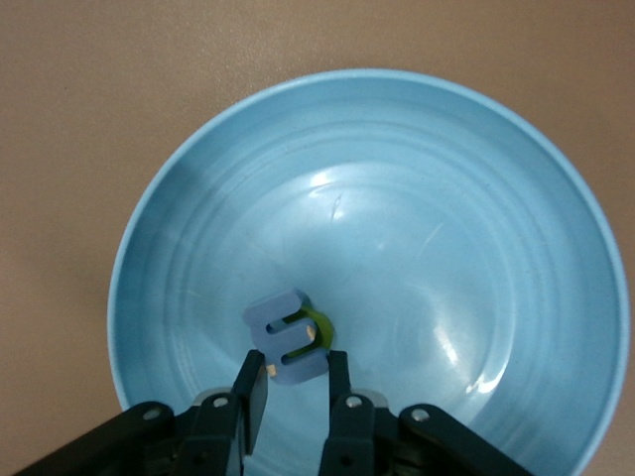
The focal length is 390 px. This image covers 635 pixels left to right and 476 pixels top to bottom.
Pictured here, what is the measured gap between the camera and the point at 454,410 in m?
0.172

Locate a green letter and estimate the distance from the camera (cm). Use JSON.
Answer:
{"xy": [320, 327], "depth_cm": 15.7}

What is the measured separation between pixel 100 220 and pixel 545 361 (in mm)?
205

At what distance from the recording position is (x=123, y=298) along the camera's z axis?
0.499 ft

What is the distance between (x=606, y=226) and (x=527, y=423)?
0.288 feet

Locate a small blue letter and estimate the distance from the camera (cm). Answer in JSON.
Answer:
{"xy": [286, 335], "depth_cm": 14.9}

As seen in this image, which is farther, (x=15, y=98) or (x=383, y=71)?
(x=15, y=98)

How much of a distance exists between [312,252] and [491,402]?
4.08 inches

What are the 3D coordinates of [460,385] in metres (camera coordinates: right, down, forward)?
(0.063, 0.064, 0.172)

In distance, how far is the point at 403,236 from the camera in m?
0.168

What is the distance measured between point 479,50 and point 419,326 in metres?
0.123

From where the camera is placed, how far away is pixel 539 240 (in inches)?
6.25

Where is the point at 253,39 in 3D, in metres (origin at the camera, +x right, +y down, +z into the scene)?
(-0.029, -0.089, 0.167)

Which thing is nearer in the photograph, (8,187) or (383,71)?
(383,71)

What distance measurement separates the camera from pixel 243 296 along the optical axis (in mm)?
171

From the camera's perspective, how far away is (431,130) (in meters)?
0.155

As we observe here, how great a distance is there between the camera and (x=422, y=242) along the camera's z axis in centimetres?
16.8

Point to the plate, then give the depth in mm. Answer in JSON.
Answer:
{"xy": [427, 218], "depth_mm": 166}

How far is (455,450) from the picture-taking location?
95mm

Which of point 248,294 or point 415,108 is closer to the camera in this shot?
point 415,108
